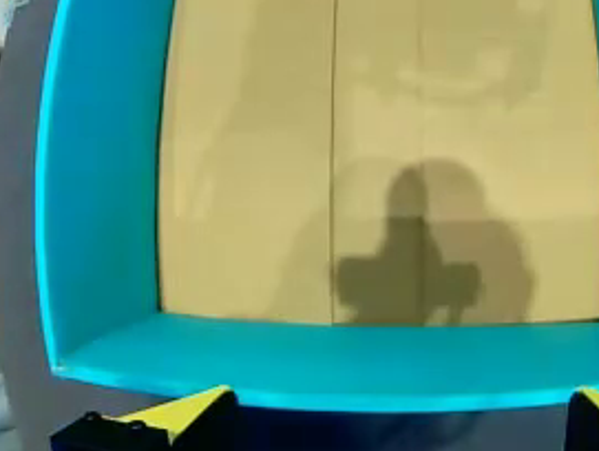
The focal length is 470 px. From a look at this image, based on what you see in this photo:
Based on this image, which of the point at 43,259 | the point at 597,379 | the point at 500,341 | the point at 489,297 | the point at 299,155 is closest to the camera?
the point at 597,379

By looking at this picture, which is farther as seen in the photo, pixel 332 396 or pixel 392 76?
pixel 392 76

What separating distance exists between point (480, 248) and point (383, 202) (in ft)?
0.257

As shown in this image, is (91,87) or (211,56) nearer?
(91,87)

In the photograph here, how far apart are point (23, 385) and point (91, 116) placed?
0.322 metres

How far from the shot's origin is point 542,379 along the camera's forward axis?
0.654 ft

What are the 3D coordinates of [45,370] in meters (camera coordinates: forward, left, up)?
(0.412, 0.267, -0.143)

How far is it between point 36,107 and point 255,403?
1.223 ft

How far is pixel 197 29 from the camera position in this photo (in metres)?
0.363

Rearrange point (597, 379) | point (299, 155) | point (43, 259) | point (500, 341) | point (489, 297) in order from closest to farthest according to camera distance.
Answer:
point (597, 379) → point (43, 259) → point (500, 341) → point (489, 297) → point (299, 155)

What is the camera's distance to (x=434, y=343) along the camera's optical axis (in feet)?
0.921

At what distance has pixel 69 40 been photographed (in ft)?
0.820

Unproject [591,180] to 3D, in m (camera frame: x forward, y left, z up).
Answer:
(0.299, -0.215, 0.034)

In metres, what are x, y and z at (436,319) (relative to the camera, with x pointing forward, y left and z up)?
(0.325, -0.098, -0.069)

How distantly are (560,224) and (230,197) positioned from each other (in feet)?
0.817

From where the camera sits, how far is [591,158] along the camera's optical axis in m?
0.298

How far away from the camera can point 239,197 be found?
14.01 inches

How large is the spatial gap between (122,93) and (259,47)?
0.369 ft

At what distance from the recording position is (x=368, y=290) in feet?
1.100

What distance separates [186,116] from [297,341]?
19.6cm

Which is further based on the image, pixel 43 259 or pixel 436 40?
pixel 436 40

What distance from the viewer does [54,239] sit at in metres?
0.251

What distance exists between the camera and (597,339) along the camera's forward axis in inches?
9.86
